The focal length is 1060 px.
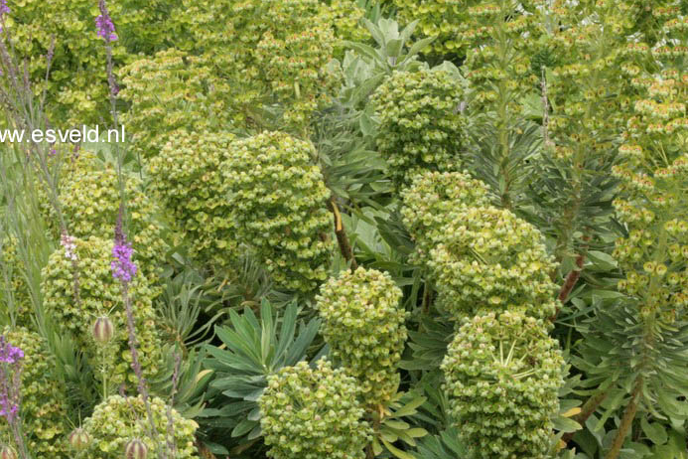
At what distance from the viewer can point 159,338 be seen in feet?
9.13

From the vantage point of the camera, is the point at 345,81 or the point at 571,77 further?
the point at 345,81

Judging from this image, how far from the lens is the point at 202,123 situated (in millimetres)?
3252

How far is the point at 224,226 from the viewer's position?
2.91 meters

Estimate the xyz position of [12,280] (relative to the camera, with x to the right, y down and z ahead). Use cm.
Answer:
(-96, 15, 303)

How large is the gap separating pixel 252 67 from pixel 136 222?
650 millimetres

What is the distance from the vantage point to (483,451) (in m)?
2.34

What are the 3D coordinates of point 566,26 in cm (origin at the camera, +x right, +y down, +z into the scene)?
(59, -54, 284)

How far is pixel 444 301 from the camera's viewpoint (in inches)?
101

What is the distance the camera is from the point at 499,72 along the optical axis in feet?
9.36

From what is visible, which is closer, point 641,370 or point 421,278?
point 641,370

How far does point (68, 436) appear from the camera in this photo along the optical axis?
252 cm

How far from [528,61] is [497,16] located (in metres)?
0.14

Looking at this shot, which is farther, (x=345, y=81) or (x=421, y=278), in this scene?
(x=345, y=81)

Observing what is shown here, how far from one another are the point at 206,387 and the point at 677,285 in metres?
1.34

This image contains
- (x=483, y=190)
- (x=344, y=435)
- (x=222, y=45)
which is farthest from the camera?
(x=222, y=45)

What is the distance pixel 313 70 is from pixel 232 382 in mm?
908

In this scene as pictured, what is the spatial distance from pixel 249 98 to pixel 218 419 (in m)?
0.98

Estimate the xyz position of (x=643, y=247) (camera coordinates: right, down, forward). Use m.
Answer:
(0.69, 0.04, 2.49)

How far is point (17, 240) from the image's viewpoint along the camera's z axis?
2.72 m

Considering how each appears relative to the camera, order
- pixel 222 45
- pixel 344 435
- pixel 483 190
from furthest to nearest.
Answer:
pixel 222 45 > pixel 483 190 > pixel 344 435

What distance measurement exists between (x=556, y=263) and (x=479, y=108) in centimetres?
54

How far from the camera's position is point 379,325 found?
8.15 ft
